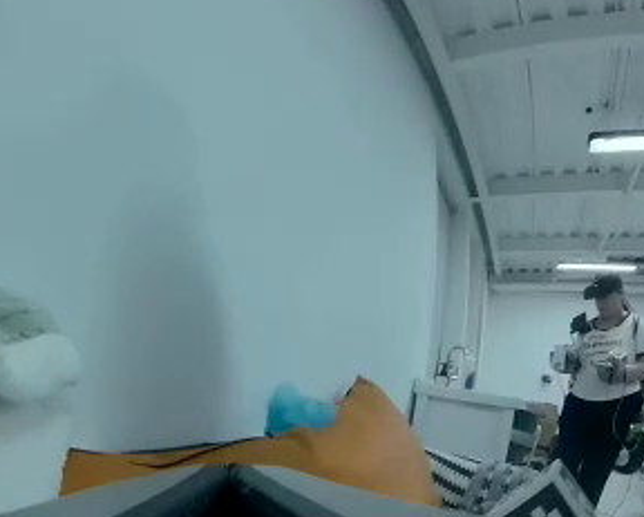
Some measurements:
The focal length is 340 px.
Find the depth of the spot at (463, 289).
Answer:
Around 148.4 in.
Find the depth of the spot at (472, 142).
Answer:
Around 114.9 in.
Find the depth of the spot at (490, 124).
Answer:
Around 117.0 in.
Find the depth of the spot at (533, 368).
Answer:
Around 225.8 in.
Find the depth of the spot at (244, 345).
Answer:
Around 25.6 in.
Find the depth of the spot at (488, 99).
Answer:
Around 106.3 in.
